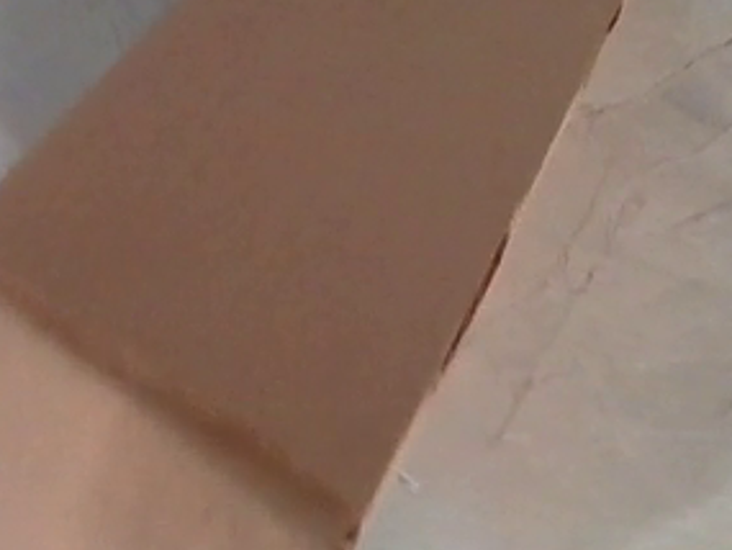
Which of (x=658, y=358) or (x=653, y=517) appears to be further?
(x=653, y=517)

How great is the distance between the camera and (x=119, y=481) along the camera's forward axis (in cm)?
9.2

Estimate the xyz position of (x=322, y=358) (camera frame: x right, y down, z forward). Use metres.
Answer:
(-0.004, 0.007, 0.086)

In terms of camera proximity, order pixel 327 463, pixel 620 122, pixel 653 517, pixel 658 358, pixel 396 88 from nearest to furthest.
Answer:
pixel 327 463 → pixel 396 88 → pixel 620 122 → pixel 658 358 → pixel 653 517

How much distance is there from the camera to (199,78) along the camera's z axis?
0.10 metres

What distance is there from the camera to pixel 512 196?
103 mm

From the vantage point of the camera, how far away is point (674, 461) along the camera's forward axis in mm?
210

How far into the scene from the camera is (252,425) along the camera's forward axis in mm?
81

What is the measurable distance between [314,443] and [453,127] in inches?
1.57

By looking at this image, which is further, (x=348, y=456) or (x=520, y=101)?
(x=520, y=101)

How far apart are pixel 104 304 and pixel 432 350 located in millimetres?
29

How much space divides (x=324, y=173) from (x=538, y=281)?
10.4 centimetres

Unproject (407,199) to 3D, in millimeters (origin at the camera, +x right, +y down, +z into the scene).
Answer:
(4, -7, 99)

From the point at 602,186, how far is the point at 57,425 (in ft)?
0.37

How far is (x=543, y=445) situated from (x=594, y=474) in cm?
1.2

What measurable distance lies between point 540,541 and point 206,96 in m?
0.18

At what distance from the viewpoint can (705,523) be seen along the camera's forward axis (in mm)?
219

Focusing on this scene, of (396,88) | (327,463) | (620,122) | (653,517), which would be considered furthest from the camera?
(653,517)

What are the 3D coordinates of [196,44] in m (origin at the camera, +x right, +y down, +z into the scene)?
(-0.017, -0.023, 0.102)

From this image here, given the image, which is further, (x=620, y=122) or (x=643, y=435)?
(x=643, y=435)

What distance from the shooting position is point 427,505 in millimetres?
258

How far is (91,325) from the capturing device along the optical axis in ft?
0.27

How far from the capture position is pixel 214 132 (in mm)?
96
